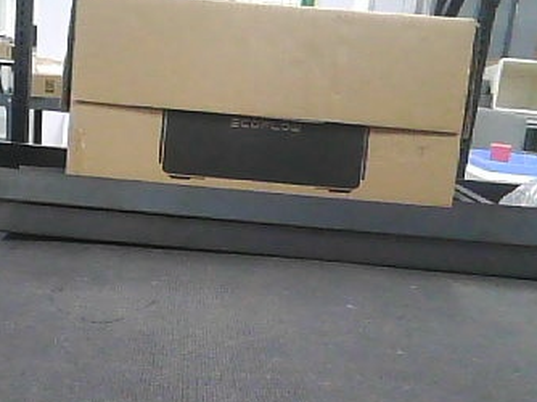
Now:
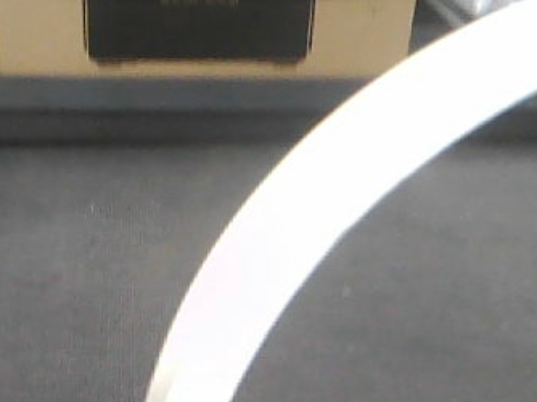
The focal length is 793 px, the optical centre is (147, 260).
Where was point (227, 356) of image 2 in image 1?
moved
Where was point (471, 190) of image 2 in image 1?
[521, 305]
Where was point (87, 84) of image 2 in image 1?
[160, 186]
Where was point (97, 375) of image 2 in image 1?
[155, 380]
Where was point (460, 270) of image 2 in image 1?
[514, 351]
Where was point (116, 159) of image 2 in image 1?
[178, 258]
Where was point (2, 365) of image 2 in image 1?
[64, 366]
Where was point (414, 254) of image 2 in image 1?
[466, 337]
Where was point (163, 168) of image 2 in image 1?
[222, 266]
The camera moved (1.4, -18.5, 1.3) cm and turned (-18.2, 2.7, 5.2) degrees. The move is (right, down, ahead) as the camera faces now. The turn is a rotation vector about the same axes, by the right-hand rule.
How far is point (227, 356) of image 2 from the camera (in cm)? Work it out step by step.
Same point in image 1: it moved, so can't triangulate
Depth ≈ 9.2 cm
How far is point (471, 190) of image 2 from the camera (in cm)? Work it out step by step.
Same point in image 1: (521, 305)
Lens distortion: small
With the camera's turn undone = (521, 305) rotated by (18.2, -2.7, -5.2) degrees = (481, 16)
Shift in y = 16 - 190 = -174 px
Pixels from centre = 16 - 260 = -244 px
Depth = (focal length * move down - pixels from centre * move ahead) / shift = (793 * (-18.5) - (-244) * 1.3) / (-174) = (-14670.5 - (-317.2)) / (-174) = -14353.3 / (-174) = 82.5 cm
